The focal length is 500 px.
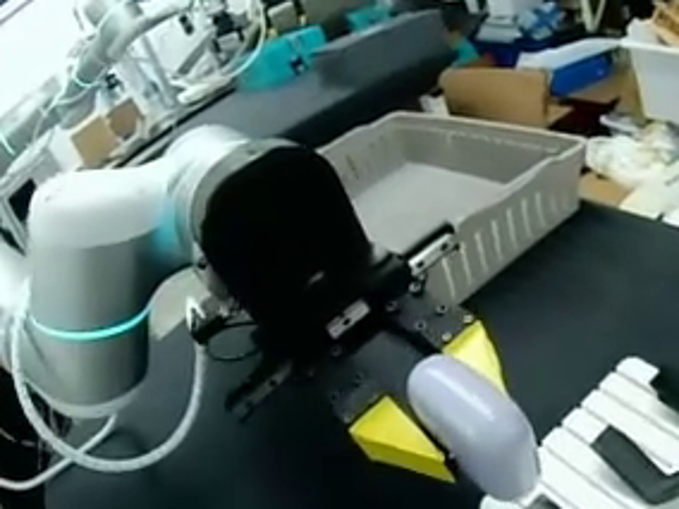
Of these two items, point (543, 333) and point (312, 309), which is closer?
point (312, 309)

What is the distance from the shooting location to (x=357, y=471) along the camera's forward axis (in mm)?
345

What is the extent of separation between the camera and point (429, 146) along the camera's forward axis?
2.278 feet

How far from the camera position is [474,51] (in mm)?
3097

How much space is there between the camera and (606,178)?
95.3cm

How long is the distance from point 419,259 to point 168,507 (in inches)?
13.30

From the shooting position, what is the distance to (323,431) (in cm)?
39.2

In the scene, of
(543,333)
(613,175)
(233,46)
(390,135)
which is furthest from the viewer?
(233,46)

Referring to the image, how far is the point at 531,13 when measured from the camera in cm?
316.1

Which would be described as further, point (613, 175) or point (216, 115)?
point (216, 115)

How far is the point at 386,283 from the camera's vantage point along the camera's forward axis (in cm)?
22.6

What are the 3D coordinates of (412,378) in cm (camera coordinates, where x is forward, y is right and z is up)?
(16.3, 2.4, -4.1)

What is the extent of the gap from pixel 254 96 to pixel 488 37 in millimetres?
2178

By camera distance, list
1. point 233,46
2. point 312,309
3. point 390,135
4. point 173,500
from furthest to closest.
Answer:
point 233,46 > point 390,135 > point 173,500 > point 312,309

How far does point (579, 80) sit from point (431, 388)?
2.201 metres

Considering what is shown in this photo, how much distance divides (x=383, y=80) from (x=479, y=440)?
1339mm

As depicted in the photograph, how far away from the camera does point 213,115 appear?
2114mm

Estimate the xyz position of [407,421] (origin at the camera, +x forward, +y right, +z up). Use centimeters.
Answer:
(16.7, 2.3, -5.8)

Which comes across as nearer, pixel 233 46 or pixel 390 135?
pixel 390 135

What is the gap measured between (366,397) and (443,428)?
0.041 m

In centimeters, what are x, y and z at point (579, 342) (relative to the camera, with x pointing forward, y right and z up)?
(35.2, 18.4, -6.4)

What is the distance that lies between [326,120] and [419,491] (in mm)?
1138

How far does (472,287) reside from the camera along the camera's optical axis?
0.449m
